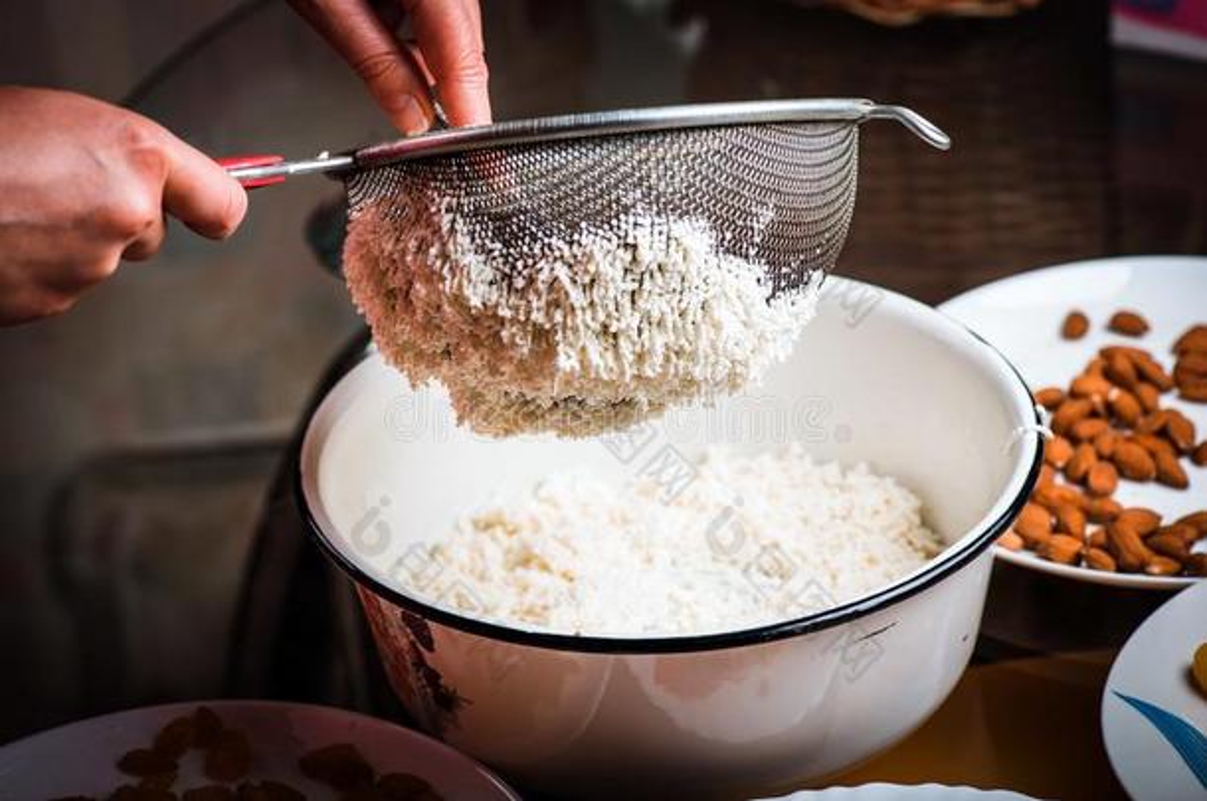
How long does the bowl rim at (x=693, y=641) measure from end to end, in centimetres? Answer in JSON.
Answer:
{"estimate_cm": 22.2}
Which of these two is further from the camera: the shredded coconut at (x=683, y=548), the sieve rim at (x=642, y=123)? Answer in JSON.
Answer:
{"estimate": "shredded coconut"}
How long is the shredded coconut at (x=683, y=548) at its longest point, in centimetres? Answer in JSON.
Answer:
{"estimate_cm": 21.3}
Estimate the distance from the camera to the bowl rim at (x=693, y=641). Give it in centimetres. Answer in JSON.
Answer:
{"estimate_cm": 68.7}
